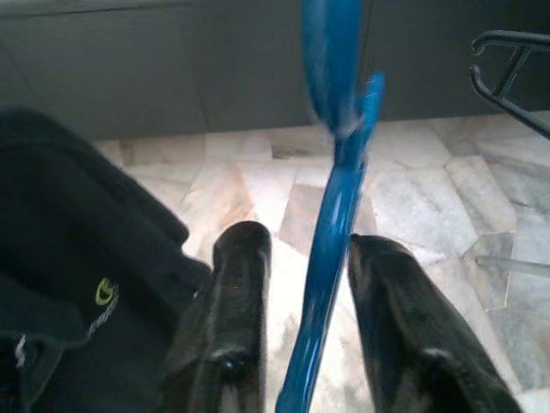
Which has more distance from the camera: point x=339, y=261 or point x=484, y=167?

point x=484, y=167

In three-dimensional space, how far apart are point x=339, y=261 and point x=211, y=174? No need to be exact.

1.04 m

Give the depth of point x=483, y=267 relative to the camera. No need to be exact.

0.88 m

How far away does point x=131, y=106 sit from the point where this was shot? No need to be exact.

0.84 m

Which one is closer to the lens, point x=211, y=174 or point x=318, y=259, in this image?

point x=318, y=259

Point x=335, y=174 is less than 0.18 m from camera, true?

yes

